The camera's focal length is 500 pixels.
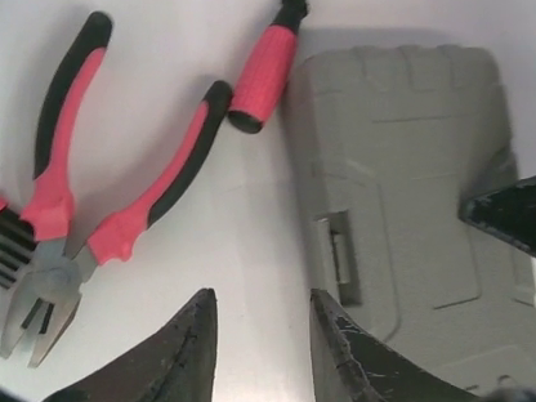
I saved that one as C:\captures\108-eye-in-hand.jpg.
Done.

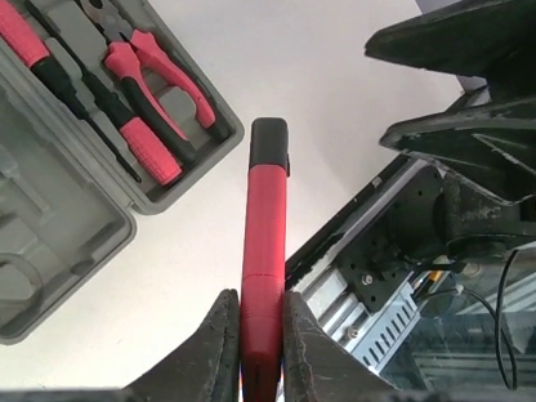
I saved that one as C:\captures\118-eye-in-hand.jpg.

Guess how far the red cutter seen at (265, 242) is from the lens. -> Around 16 centimeters
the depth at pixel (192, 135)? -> Around 42 centimeters
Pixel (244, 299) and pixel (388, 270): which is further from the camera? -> Pixel (388, 270)
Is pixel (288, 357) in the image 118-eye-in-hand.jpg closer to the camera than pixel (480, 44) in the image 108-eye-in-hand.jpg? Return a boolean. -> True
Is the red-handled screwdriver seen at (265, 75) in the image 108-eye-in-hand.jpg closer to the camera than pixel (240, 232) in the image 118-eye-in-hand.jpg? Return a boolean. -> True
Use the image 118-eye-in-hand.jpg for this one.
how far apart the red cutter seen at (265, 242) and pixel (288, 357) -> Around 6 centimeters
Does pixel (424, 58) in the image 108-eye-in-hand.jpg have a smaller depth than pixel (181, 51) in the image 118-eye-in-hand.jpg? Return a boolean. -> True
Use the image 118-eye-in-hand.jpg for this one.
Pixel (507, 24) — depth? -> Around 23 centimeters
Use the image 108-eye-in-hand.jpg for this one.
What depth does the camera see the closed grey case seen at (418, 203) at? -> Around 25 centimeters
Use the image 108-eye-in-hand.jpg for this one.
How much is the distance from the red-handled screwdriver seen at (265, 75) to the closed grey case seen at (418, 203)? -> Around 10 centimeters
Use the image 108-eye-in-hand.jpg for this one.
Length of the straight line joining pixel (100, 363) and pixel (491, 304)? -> Around 20 centimeters
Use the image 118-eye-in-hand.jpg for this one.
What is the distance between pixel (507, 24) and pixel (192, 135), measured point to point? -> Around 26 centimeters
